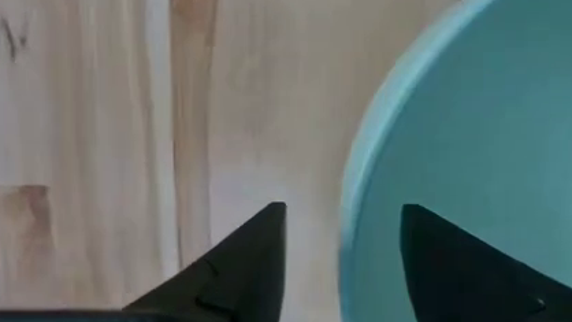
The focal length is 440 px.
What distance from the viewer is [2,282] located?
0.17m

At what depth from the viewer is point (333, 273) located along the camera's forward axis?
0.19m

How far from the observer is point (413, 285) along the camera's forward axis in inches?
3.75

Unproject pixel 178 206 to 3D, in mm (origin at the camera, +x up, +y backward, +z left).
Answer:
(-17, -171, 40)

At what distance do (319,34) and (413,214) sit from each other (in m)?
0.09

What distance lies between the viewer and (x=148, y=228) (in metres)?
0.17

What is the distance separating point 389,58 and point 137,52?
0.295ft

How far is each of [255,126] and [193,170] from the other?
1.11 inches

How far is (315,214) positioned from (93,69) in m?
0.10

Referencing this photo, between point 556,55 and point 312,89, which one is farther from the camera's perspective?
point 312,89

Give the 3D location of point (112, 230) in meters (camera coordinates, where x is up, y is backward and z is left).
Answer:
(-0.026, -0.171, 0.065)

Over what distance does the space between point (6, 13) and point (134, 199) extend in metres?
0.07

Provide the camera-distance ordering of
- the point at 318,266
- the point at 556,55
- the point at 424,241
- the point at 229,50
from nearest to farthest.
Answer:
the point at 424,241 < the point at 556,55 < the point at 229,50 < the point at 318,266

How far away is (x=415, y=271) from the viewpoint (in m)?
0.09

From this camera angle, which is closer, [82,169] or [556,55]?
[556,55]

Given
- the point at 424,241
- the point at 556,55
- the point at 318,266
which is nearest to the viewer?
the point at 424,241

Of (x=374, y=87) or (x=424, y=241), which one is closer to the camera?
(x=424, y=241)

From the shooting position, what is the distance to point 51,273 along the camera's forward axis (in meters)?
0.17

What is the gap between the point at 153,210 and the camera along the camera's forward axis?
0.17 metres

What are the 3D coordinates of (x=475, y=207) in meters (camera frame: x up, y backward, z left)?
(-0.017, -0.157, -0.069)

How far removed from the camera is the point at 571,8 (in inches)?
4.62

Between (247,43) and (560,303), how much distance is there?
125mm

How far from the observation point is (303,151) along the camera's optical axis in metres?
0.17
